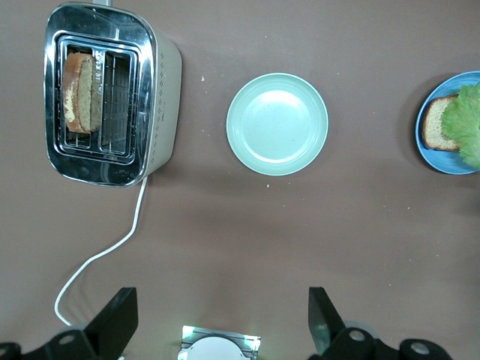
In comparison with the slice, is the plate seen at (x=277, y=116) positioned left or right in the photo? Left.
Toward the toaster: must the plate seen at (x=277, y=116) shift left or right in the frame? Left.
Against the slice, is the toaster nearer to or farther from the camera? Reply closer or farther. Closer.
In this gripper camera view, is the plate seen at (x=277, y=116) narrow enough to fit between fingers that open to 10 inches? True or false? True.
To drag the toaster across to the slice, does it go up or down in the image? Down.
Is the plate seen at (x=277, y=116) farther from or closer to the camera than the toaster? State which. Farther.
